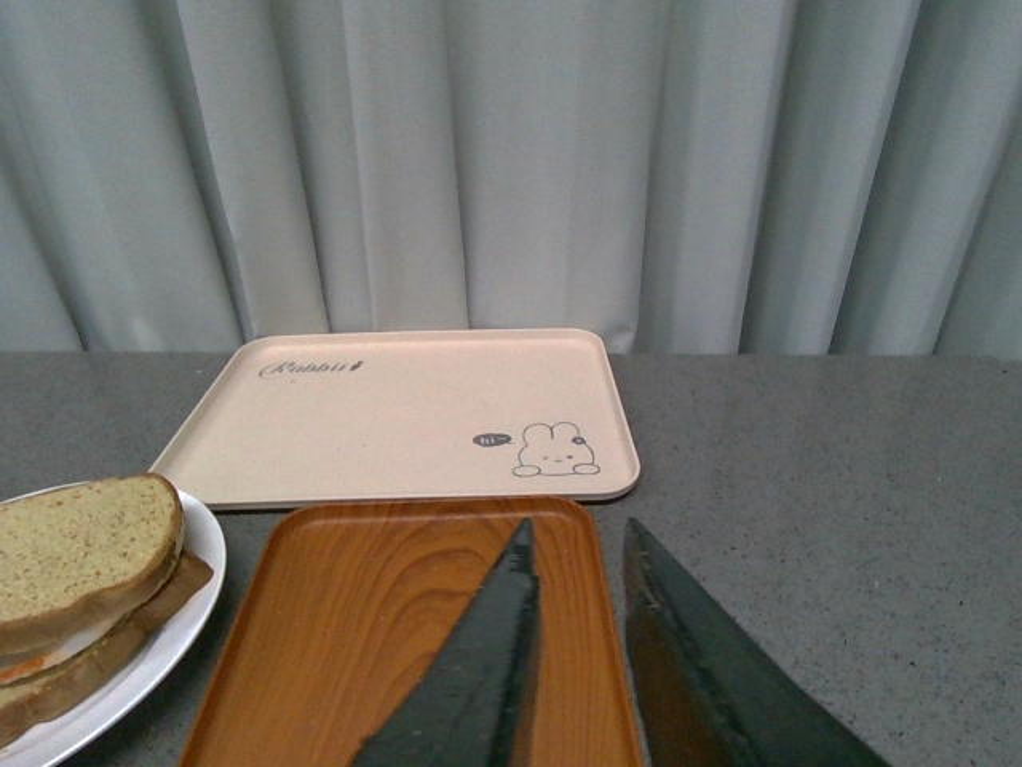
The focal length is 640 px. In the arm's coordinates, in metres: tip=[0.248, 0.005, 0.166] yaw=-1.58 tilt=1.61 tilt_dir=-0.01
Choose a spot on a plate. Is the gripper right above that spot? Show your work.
Plate: pixel (75, 734)
Spot straight below the gripper: below the picture
Error right in the picture ≈ -0.209 m
Error up in the picture ≈ 0.097 m
Picture right, in the arm's axes = (cos(yaw), sin(yaw)) = (cos(-1.58), sin(-1.58)) = (-0.009, -1.000)
Picture up, in the arm's axes = (-sin(yaw), cos(yaw)) = (1.000, -0.009)
Move = error right * picture right + error up * picture up = -0.209 * (-0.009, -1.000) + 0.097 * (1.000, -0.009) = (0.099, 0.208) m
New position = tip + move = (0.248, 0.005) + (0.099, 0.208) = (0.347, 0.213) m
Length of the move = sqrt(0.099^2 + 0.208^2) = 0.230 m
Lined up (within 0.02 m)? 0.230 >= 0.02, so no
